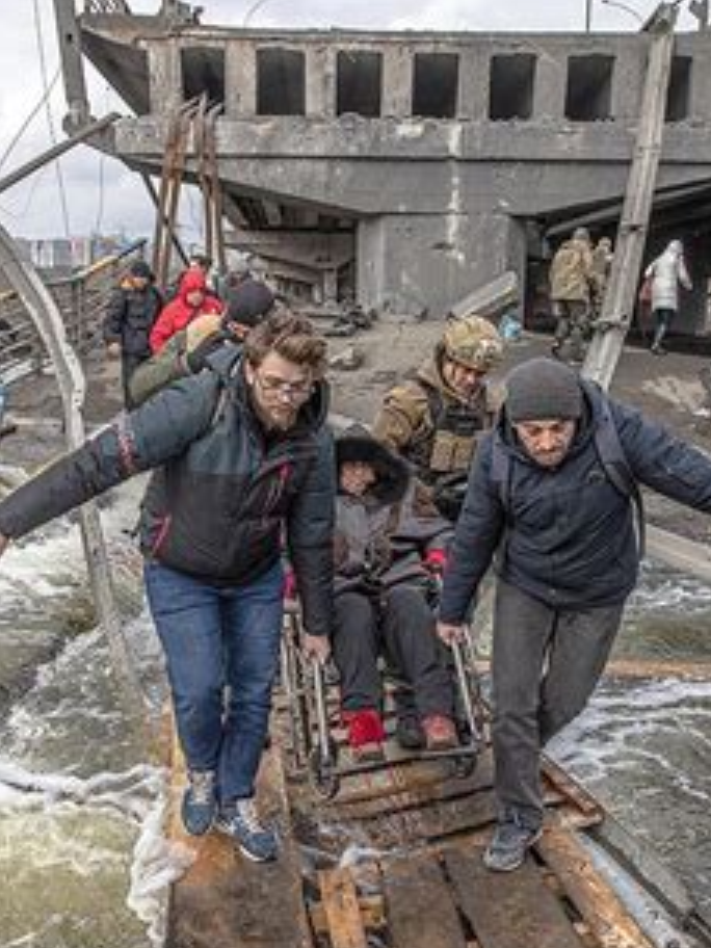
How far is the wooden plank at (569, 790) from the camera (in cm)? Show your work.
Edges: (543, 758), (599, 824)
Physical size ≈ 32.8 cm
Apparent size = √((599 − 543)² + (824 − 758)²) = 87 px
Focal length ≈ 1030 px
Depth = focal length × physical size ÷ apparent size = 1030 × 32.8 ÷ 87 = 388.3 cm
